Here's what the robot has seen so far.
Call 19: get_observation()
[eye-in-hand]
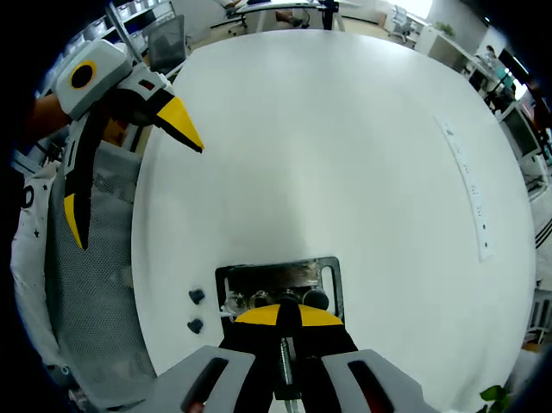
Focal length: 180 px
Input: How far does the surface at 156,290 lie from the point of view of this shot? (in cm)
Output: about 19.4 centimetres
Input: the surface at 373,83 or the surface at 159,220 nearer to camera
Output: the surface at 159,220
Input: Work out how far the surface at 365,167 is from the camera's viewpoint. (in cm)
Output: about 22.0 centimetres
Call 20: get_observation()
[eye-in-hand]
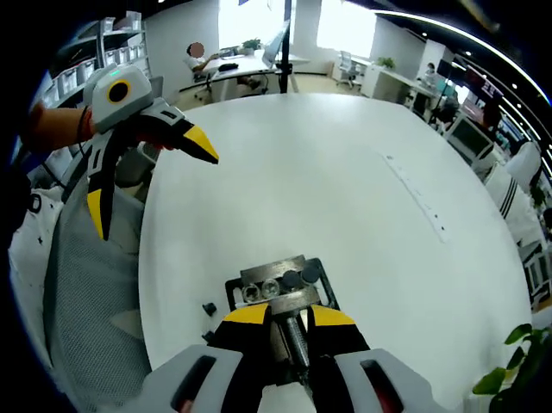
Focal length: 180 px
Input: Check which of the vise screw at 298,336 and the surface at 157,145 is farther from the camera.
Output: the surface at 157,145
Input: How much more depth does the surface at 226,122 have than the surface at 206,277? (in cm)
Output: about 24.3 centimetres
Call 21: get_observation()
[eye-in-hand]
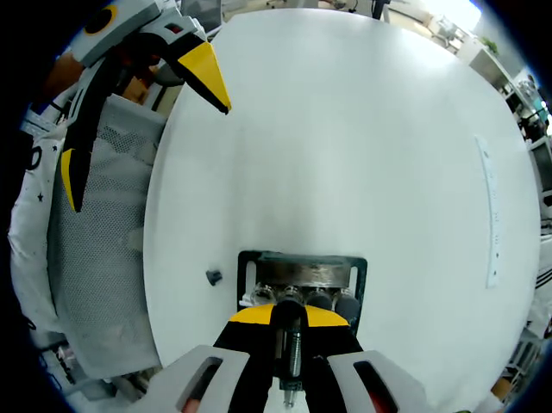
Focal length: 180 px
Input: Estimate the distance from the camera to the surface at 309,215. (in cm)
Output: about 19.3 centimetres
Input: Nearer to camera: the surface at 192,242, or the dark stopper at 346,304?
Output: the dark stopper at 346,304
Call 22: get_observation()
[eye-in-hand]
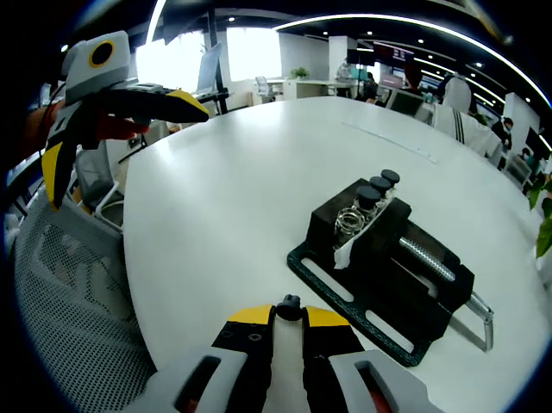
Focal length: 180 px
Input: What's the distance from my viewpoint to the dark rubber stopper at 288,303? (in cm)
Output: about 11.4 centimetres
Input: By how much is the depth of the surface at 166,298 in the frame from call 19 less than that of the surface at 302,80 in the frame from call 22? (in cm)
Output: 329.4 centimetres
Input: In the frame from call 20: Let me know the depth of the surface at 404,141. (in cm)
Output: about 49.9 centimetres
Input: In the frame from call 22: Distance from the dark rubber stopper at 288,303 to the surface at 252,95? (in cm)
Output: about 519.3 centimetres
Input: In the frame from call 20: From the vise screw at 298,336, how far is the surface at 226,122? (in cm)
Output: about 56.1 centimetres
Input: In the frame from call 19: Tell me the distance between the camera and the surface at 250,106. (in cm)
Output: about 25.2 centimetres
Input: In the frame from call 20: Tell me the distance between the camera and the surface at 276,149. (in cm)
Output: about 40.1 centimetres
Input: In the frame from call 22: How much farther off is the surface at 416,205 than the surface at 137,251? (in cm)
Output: about 3.9 centimetres
